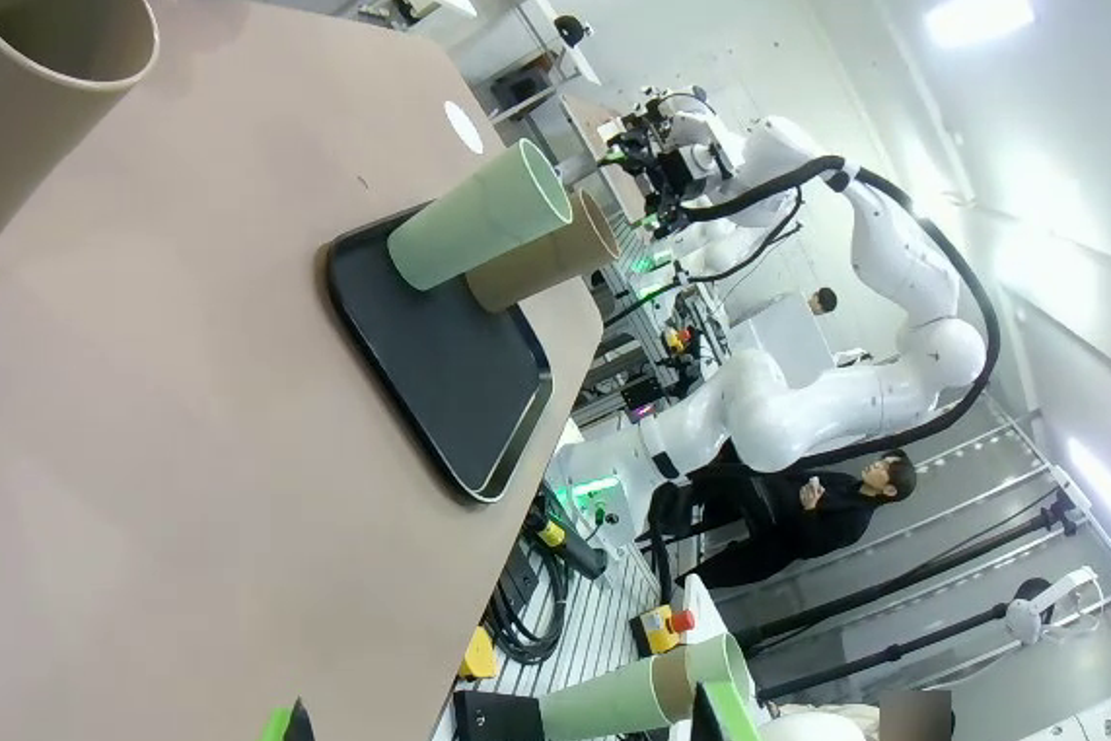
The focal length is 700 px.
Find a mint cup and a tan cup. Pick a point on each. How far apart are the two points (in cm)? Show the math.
Mint cup: pixel (512, 201), depth ~ 55.5 cm
Tan cup: pixel (582, 246), depth ~ 70.0 cm
Difference in the image plane ~ 7.2 cm
Depth difference = 70.0 - 55.5 = 14.5 cm
Distance = sqrt(difference in the image plane**2 + depth difference**2) = sqrt(7.2**2 + 14.5**2) = 16.2 cm
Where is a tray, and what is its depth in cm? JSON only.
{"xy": [465, 376], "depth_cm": 67.7}
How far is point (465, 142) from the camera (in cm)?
95.6
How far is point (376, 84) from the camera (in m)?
0.761
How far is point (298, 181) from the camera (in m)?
0.541
